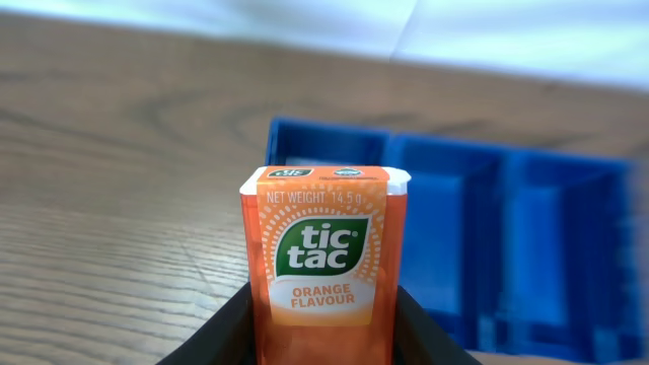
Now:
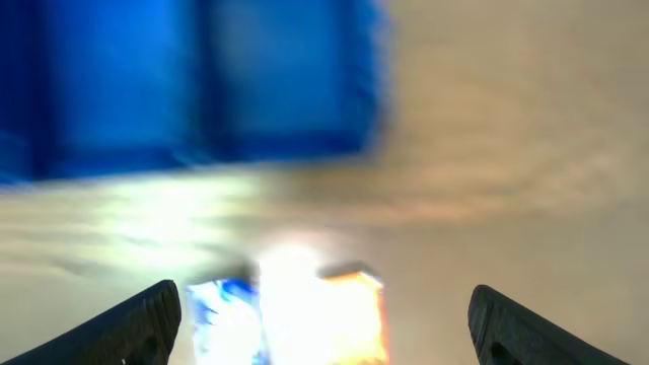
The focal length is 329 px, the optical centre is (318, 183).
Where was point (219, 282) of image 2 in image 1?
out of view
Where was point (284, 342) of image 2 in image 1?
out of view
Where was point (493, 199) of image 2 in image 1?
out of view
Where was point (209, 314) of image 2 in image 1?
out of view
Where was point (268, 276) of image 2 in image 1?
out of view
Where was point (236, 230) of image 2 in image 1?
out of view
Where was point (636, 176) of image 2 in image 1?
out of view
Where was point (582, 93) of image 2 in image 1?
out of view
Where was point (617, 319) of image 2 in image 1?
out of view
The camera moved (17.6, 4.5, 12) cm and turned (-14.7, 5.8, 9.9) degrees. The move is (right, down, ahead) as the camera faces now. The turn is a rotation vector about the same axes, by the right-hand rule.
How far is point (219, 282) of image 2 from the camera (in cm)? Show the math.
Same point in image 1: out of view, so can't triangulate
Depth ≈ 23.2 cm
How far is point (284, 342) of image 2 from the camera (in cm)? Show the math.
Same point in image 1: out of view, so can't triangulate
Depth ≈ 23.9 cm
